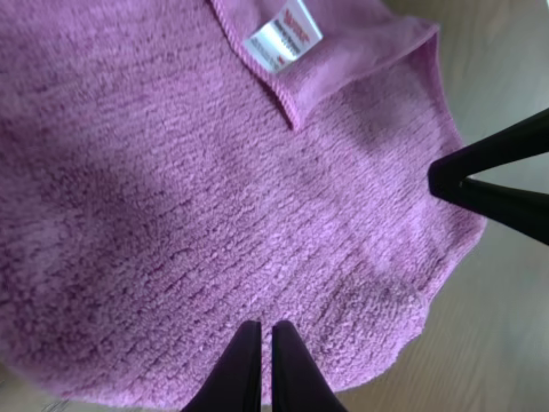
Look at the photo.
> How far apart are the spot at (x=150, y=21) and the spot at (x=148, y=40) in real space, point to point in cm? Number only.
0.9
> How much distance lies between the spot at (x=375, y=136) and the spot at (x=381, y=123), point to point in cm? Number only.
1.3
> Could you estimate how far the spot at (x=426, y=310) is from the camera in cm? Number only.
21.0
